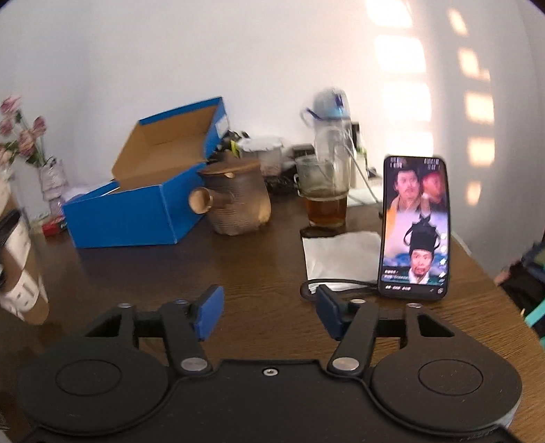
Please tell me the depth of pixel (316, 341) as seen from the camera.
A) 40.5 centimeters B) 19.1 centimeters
B
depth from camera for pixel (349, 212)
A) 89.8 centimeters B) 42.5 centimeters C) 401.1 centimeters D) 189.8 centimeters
B
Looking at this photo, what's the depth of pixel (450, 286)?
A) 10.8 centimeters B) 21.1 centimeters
B
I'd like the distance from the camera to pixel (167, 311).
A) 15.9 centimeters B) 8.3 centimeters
B
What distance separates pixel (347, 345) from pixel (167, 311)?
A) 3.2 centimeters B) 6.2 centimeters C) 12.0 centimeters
B
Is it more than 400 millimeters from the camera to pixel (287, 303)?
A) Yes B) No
B
